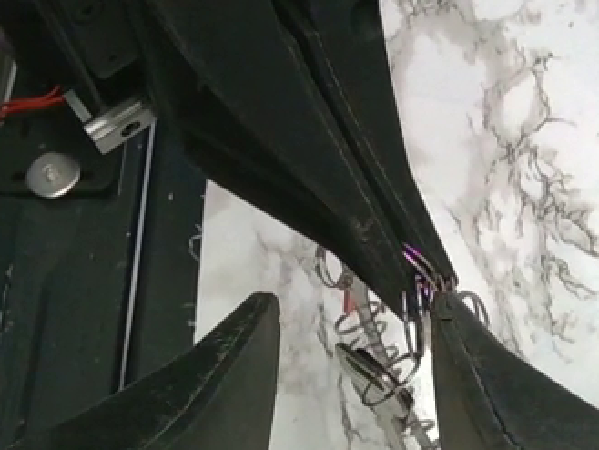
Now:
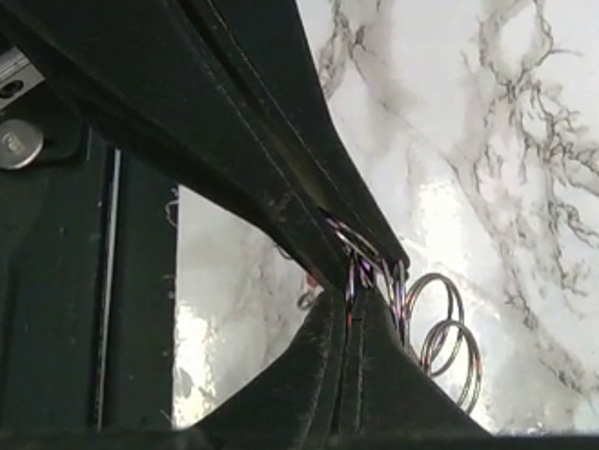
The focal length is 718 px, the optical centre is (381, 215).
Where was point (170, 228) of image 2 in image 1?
[192, 260]
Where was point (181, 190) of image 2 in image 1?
[208, 225]
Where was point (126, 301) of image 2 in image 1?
[148, 326]
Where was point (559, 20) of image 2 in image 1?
[556, 92]
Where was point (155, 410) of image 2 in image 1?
hidden
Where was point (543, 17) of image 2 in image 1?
[542, 88]
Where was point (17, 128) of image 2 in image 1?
[56, 160]
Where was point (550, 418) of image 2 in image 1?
out of view
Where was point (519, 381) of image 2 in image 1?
hidden
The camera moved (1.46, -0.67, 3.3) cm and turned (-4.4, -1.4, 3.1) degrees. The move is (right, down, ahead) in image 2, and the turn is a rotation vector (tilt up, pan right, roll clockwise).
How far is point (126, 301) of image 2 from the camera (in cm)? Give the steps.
Same point in image 1: (148, 326)
Lens distortion: small
With the camera's turn undone = (148, 326) rotated by (4.4, 1.4, -3.1) degrees = (174, 281)
Shift in x = 174 - 126 = 48 px
Pixels from centre = 174 - 381 = -207 px
Depth = (focal length · move right - pixels from centre · move ahead) / shift = (718 · 1.46 - (-207) · 3.3) / 48 = (1048.28 - (-683.1)) / 48 = 1731.38 / 48 = 36.1 cm
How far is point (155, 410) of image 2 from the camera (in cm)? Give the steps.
Same point in image 1: hidden, so can't triangulate
Estimated depth ≈ 32.9 cm
